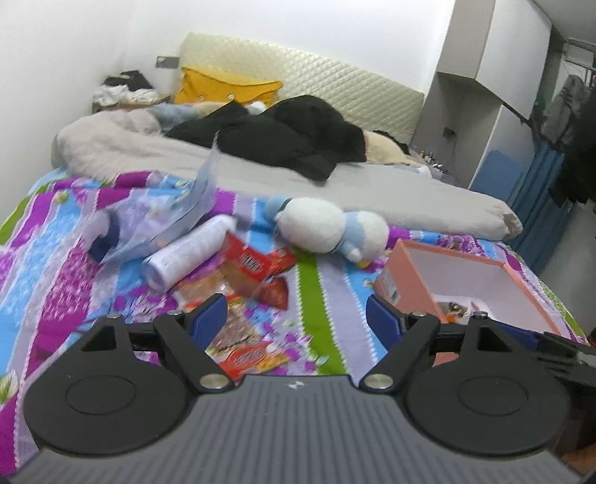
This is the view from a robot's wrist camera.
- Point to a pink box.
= column 406, row 268
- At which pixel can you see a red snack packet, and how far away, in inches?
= column 256, row 263, 16.2 inches
